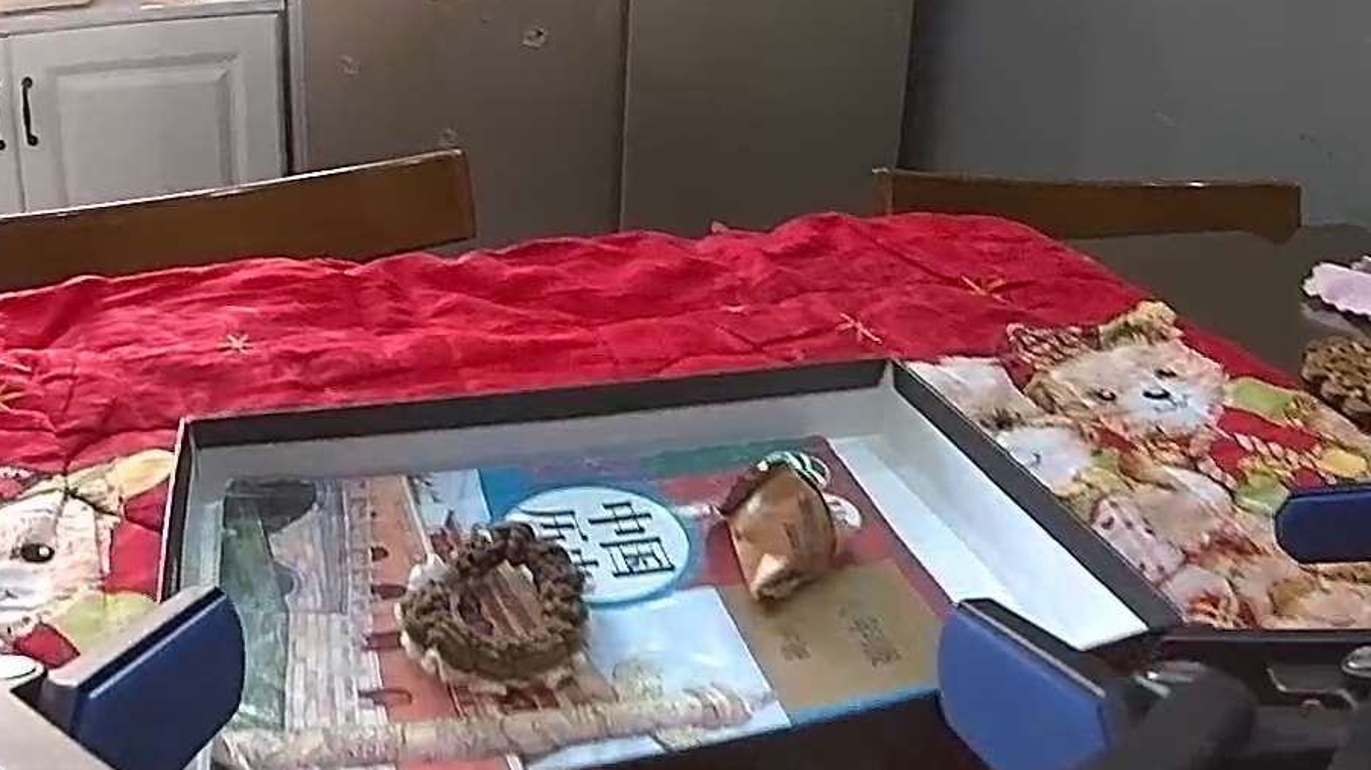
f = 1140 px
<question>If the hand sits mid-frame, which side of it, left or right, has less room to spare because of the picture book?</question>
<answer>Left</answer>
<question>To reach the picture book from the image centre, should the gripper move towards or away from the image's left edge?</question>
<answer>Towards</answer>
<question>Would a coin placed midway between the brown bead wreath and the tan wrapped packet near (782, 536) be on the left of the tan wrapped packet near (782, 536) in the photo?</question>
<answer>Yes</answer>
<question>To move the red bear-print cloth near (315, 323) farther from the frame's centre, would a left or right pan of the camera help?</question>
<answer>Right</answer>
